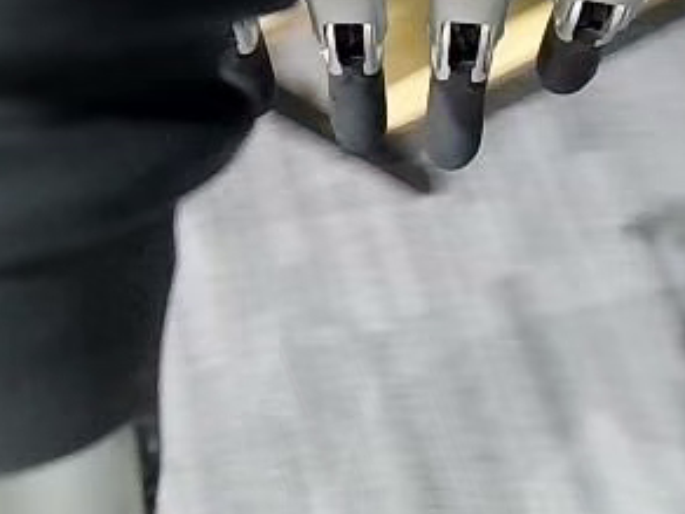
How far is the surface at 334,207 from where the picture was taken? Use mm.
694 millimetres
How far is the surface at 106,245 from where the picture was taken? Use mm.
70 millimetres
How far is the surface at 254,221 from where the picture was taken? Use mm.
742 millimetres
